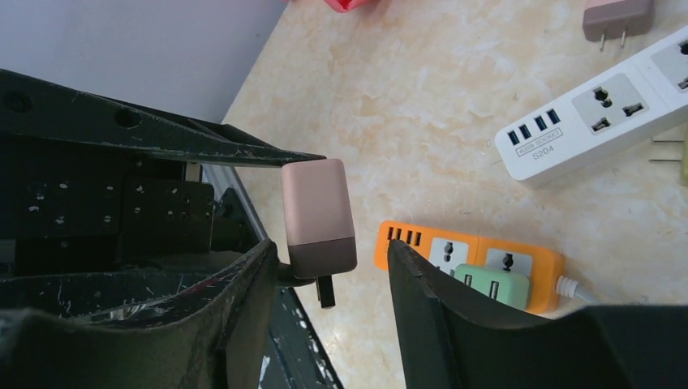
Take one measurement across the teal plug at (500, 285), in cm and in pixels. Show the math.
Physical size ≈ 4.9 cm
Edges: (455, 272), (528, 293)
Size in pixels = √((528 - 455)² + (293 - 272)²) = 76 px
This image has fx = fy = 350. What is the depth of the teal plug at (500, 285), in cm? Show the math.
Distance from the camera = focal length × physical size / size in pixels = 350 × 4.9 / 76 = 22.6 cm
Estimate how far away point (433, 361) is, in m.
0.07
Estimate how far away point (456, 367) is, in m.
0.06
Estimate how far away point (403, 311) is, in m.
0.11
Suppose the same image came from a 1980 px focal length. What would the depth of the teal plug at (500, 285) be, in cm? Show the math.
Distance from the camera = focal length × physical size / size in pixels = 1980 × 4.9 / 76 = 127.7 cm
